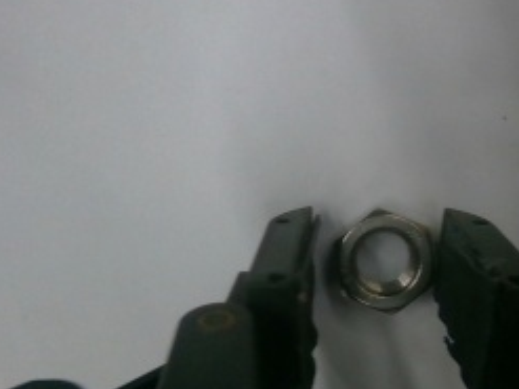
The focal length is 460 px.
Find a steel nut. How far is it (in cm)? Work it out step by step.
Location: (389, 295)
Opposite edges: (339, 241), (430, 280)
Size in the image = √((430 - 339)² + (280 - 241)²) = 99 px
True size ≈ 1.9 cm
Distance from the camera = focal length × true size / size in the image = 460 × 1.9 / 99 = 8.8 cm
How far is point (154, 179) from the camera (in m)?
0.112
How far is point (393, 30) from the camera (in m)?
0.107
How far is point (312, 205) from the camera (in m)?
0.111
